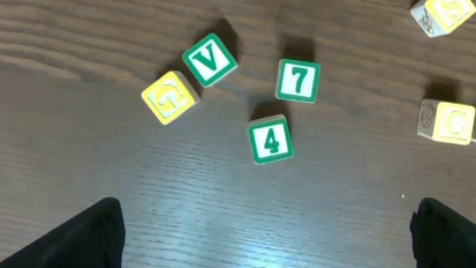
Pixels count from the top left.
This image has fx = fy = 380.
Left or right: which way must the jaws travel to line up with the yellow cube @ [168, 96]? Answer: left
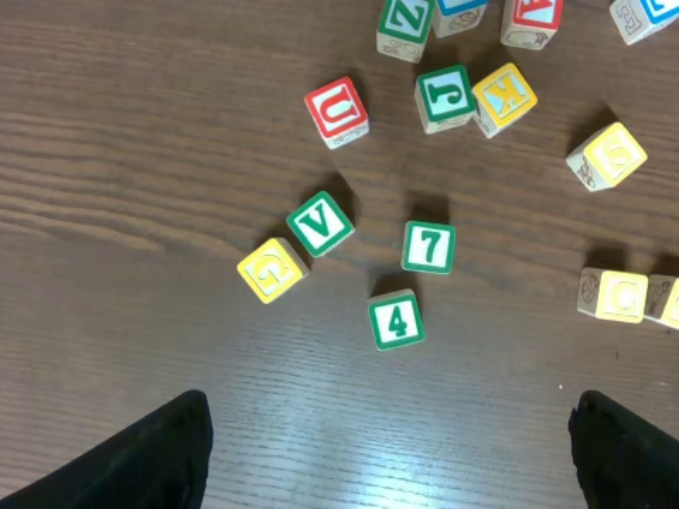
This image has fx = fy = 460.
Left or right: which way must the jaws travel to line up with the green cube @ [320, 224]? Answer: left
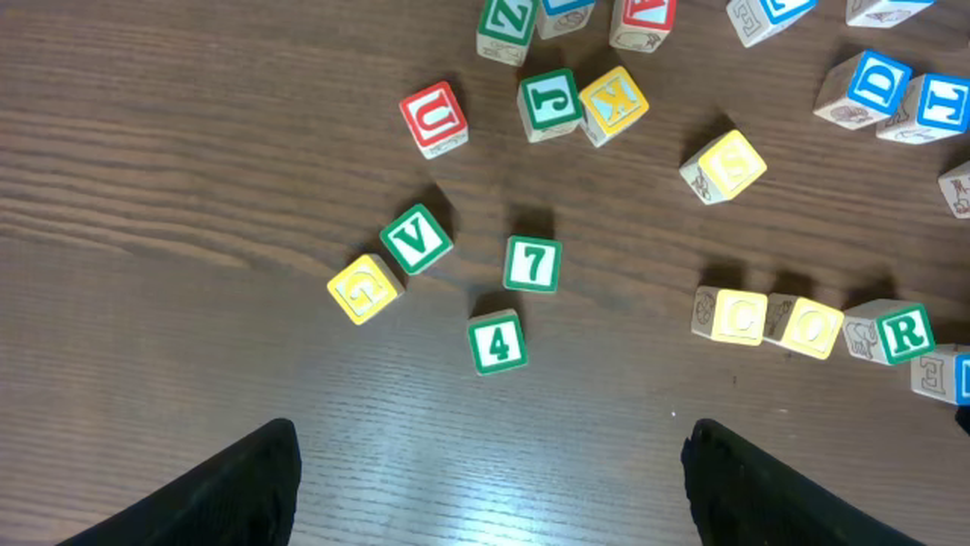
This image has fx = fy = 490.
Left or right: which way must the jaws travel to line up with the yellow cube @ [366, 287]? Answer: left
